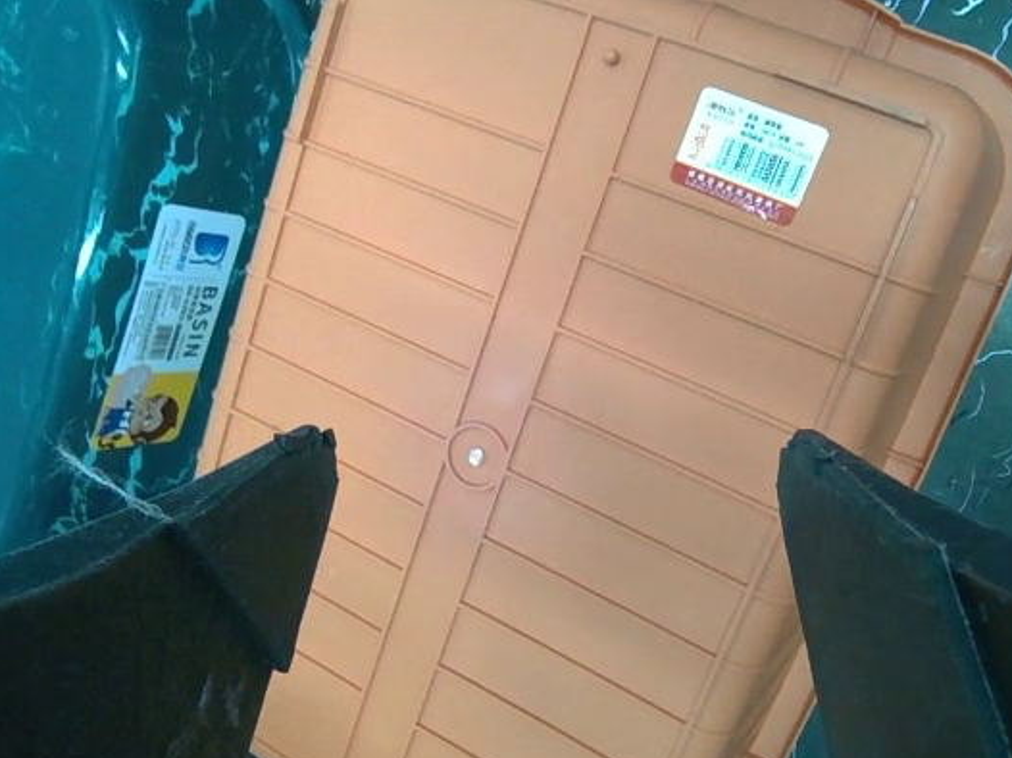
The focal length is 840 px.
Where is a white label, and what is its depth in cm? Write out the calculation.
Position in the image: (747, 152)
Edge pixels: (688, 130), (811, 179)
Size in pixels = √((811 - 688)² + (179 - 130)²) = 132 px
Real size ≈ 3.9 cm
Depth = focal length · real size / size in pixels = 840 · 3.9 / 132 = 24.8 cm
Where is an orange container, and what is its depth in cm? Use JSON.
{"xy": [657, 193], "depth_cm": 25.1}
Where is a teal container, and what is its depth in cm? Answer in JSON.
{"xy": [62, 39], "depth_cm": 45.0}
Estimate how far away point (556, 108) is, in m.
0.259
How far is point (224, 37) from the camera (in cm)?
41.8
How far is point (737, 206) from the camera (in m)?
0.245
